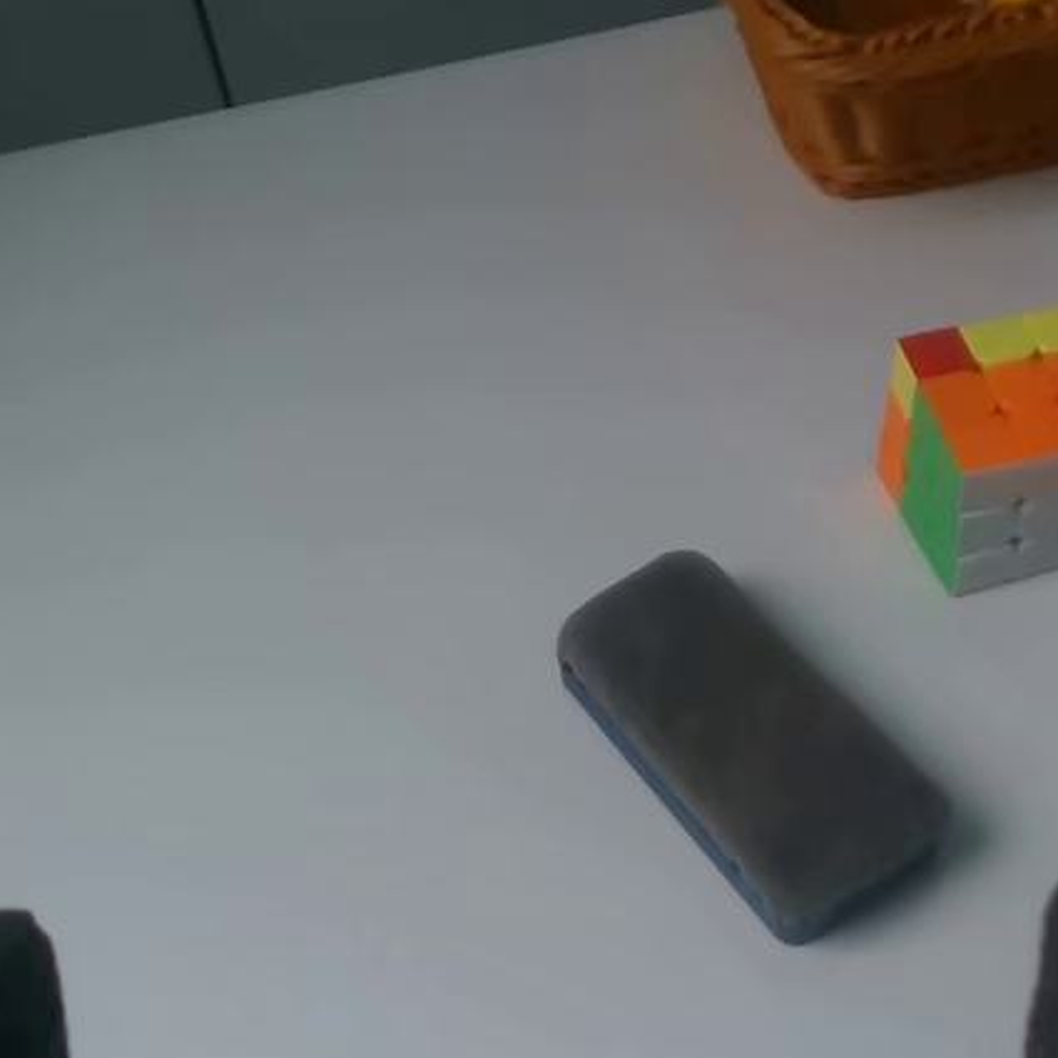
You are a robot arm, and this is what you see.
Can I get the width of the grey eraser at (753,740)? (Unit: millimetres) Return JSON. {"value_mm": 56}
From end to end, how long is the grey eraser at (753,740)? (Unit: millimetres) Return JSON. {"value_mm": 113}
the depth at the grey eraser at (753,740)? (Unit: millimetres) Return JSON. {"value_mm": 405}
